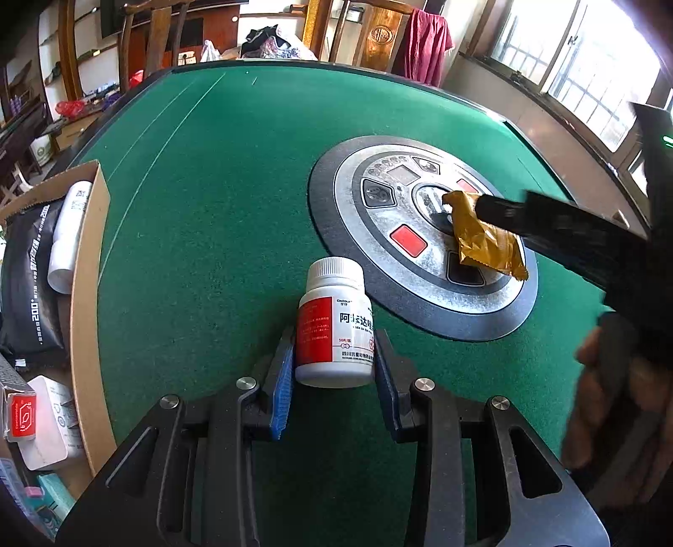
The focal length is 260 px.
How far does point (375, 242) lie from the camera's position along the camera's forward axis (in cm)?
17.1

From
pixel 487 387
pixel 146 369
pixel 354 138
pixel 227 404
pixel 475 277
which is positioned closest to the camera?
pixel 227 404

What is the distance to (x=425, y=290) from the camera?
159 mm

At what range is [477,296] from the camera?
0.542 feet

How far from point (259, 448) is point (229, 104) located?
1.130ft

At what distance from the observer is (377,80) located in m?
0.402

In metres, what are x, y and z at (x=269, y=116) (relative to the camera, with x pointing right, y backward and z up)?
(-0.071, -0.245, 0.176)

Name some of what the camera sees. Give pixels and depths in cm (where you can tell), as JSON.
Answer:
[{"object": "cardboard box", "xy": [86, 269]}, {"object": "white pill bottle", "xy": [334, 324], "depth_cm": 9.8}]

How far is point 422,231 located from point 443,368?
0.330 ft

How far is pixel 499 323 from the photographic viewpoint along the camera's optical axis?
6.21 inches

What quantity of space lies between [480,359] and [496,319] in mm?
37

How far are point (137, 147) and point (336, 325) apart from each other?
0.893ft

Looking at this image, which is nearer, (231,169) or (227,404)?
(227,404)

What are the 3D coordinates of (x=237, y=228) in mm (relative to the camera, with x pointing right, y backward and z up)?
(-62, -159, 30)

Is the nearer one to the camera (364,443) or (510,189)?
(364,443)

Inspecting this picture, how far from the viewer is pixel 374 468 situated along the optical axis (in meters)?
0.101

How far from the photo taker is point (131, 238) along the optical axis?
0.457ft

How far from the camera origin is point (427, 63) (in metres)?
0.777
